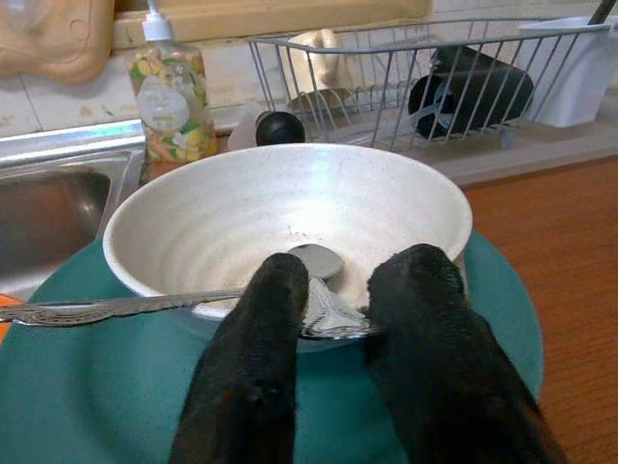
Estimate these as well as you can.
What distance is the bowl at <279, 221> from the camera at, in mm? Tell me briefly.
Looks like 242 millimeters.
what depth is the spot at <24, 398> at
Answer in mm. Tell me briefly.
Estimated at 152 millimeters.
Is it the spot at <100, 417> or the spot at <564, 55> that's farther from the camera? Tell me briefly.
It's the spot at <564, 55>.
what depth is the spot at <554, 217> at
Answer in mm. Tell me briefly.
Close to 289 millimeters.
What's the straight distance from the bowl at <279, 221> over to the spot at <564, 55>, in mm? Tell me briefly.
The distance is about 324 millimeters.
